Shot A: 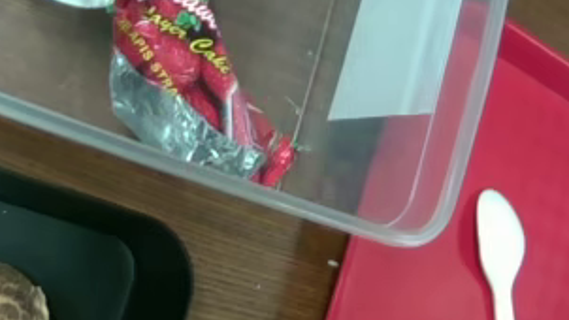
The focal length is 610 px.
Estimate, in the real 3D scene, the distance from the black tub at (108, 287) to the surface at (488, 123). about 22.8 centimeters
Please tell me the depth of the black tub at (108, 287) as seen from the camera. about 24.3 centimeters
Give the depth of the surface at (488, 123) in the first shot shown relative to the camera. about 35.4 centimeters
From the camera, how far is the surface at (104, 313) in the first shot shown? about 24.2 centimeters
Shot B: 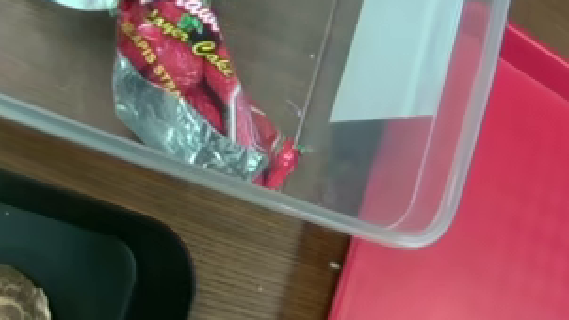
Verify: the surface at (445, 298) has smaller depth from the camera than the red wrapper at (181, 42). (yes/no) no
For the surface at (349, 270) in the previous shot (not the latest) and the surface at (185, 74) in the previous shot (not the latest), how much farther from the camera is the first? about 8.9 centimeters
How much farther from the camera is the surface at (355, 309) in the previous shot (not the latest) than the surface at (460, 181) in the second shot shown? 9.8 centimeters
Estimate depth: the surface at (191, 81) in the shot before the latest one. about 21.3 centimeters
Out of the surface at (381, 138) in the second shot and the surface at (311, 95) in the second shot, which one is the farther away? the surface at (311, 95) in the second shot
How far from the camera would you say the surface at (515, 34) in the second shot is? about 34.7 centimeters
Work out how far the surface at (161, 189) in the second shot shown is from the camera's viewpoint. about 25.8 centimeters
